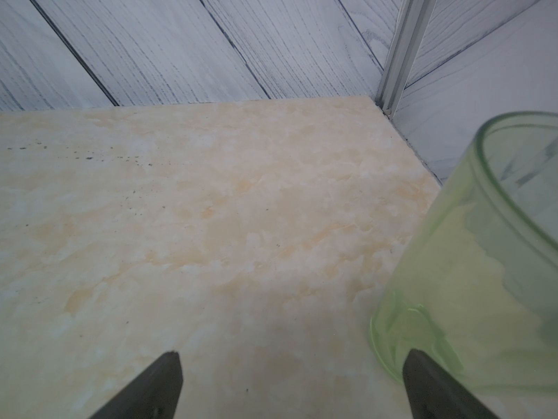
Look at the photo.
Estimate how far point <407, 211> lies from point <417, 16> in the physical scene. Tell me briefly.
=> Straight-line distance, point <417, 16> to point <407, 211>: 0.249 m.
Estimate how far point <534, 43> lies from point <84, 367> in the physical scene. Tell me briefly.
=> Straight-line distance, point <84, 367> to point <534, 43>: 0.449 m.
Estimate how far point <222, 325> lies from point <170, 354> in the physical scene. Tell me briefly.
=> Straight-line distance, point <170, 354> to point <222, 325>: 0.083 m.
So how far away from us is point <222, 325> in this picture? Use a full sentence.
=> Seen from the camera, point <222, 325> lies at a depth of 0.165 m.
